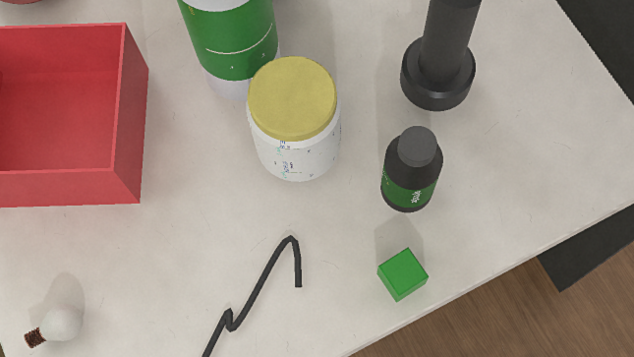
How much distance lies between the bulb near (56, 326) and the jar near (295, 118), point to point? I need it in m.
About 0.258m
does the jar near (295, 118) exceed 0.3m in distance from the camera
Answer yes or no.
Yes
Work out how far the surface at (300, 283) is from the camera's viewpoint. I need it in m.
About 0.625m
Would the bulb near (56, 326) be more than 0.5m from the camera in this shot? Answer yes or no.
Yes
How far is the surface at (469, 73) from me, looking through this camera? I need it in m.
About 0.659m
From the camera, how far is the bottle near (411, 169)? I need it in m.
About 0.573m
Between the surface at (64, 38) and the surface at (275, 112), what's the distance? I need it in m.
About 0.219m
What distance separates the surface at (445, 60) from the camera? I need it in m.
About 0.620m
